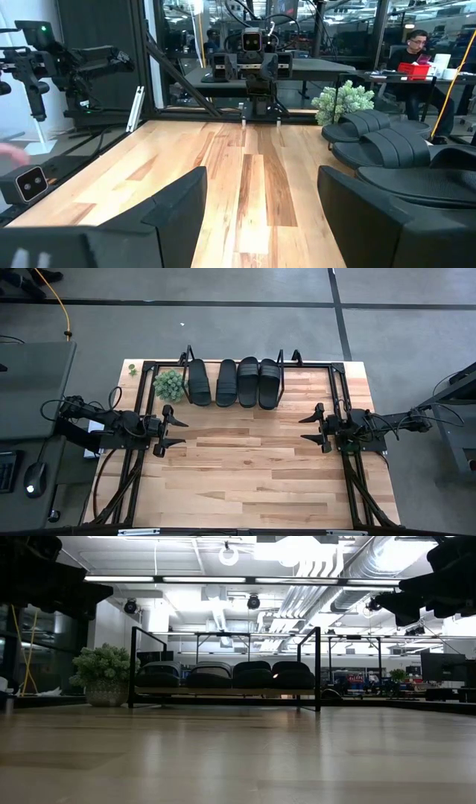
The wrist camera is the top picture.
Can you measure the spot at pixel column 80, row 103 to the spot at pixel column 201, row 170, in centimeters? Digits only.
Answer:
87.7
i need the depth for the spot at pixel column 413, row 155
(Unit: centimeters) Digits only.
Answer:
36.1
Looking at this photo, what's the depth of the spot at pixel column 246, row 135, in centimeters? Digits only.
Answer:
66.5
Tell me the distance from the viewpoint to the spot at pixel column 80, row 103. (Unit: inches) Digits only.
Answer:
31.2
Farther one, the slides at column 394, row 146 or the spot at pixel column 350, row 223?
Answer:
slides at column 394, row 146
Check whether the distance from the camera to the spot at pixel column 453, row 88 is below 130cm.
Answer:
no
